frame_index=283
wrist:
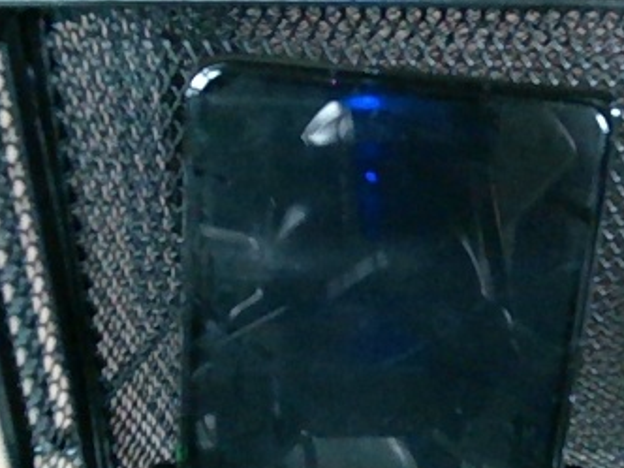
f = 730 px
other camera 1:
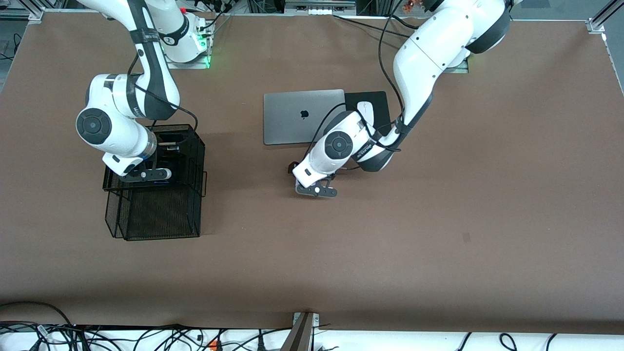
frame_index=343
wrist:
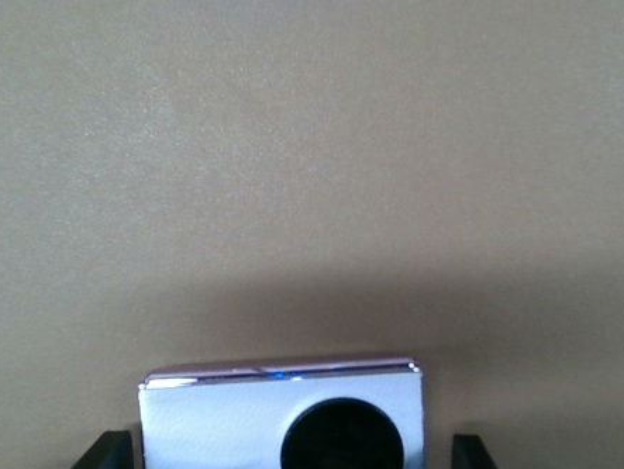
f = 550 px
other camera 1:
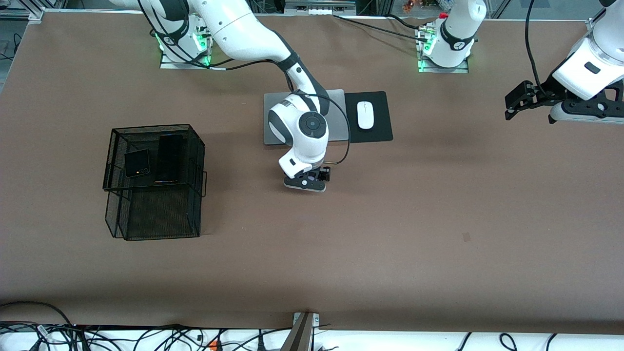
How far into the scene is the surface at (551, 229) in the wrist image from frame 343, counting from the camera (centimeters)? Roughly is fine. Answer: 16cm
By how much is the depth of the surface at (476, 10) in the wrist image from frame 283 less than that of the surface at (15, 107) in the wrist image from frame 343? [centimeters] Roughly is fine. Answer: 5cm
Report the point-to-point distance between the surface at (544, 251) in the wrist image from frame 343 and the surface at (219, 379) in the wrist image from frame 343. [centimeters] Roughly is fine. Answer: 10cm
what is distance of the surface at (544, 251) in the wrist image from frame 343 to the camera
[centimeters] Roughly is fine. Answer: 16cm
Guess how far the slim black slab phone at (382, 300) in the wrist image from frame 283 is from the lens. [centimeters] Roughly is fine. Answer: 13cm
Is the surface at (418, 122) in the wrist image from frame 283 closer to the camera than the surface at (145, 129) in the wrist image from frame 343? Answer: yes
